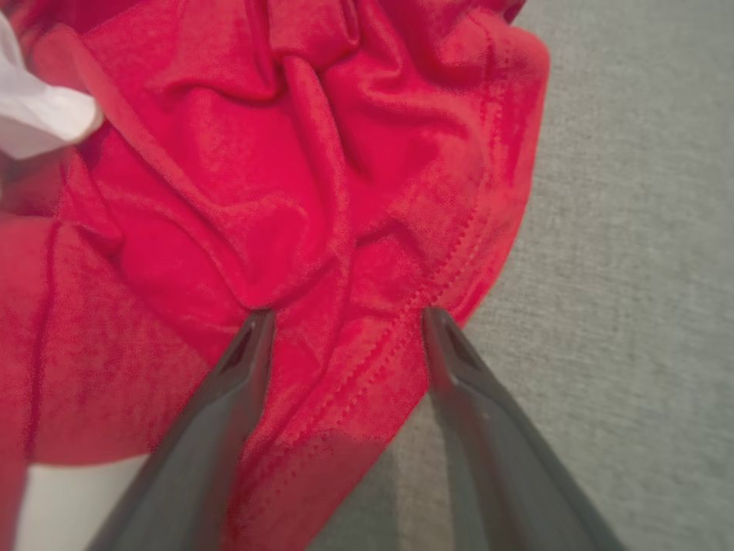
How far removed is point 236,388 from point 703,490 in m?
0.098

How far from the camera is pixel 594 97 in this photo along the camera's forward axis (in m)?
0.117

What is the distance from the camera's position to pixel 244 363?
0.079m

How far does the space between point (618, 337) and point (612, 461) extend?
0.027 m

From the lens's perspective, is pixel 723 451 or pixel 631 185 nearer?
pixel 723 451

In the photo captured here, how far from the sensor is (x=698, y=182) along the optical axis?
10.5 centimetres

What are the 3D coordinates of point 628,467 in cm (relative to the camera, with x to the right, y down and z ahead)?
(5.4, 4.0, 7.5)

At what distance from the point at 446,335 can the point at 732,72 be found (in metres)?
0.144

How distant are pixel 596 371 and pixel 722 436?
30 mm

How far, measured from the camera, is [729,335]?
87mm

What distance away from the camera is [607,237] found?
9.6cm

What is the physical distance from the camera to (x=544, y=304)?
0.091 meters

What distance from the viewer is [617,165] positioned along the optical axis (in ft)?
0.347

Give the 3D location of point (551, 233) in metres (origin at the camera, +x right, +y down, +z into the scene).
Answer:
(0.048, -0.011, 0.099)

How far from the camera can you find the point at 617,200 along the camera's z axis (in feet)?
0.331

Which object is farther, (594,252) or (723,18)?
(723,18)

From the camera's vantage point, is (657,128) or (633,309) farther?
(657,128)
